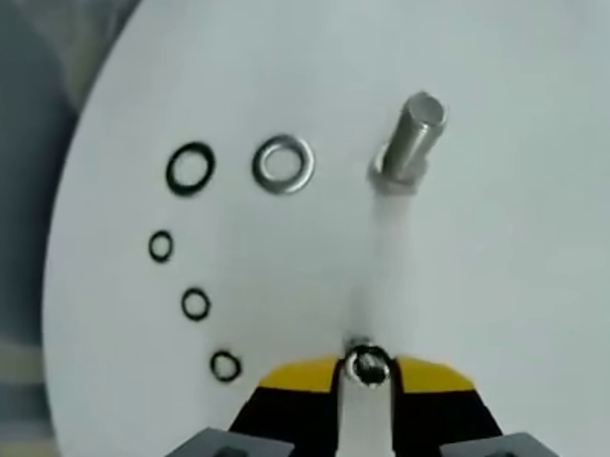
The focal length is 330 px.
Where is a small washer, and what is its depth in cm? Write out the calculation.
Location: (281, 141)
Edges: (262, 187), (306, 142)
Span in pixels = √((306 − 262)² + (187 − 142)²) = 63 px
Physical span ≈ 3.6 cm
Distance from the camera = focal length × physical span / span in pixels = 330 × 3.6 / 63 = 18.9 cm
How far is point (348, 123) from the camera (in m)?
0.191
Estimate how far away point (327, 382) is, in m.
0.087
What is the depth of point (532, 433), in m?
0.151
